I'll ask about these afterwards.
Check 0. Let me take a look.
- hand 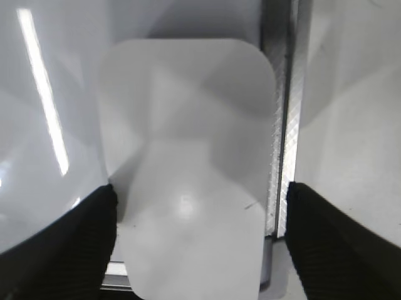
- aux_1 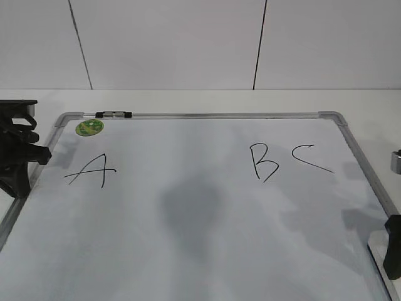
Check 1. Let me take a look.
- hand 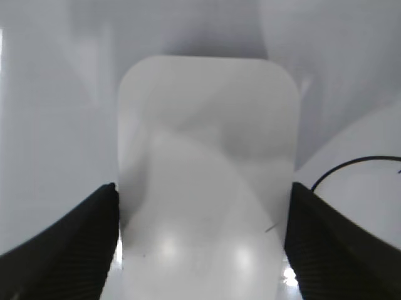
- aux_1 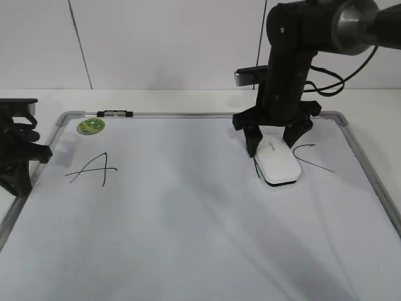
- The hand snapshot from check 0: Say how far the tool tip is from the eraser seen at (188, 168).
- ~1.7cm
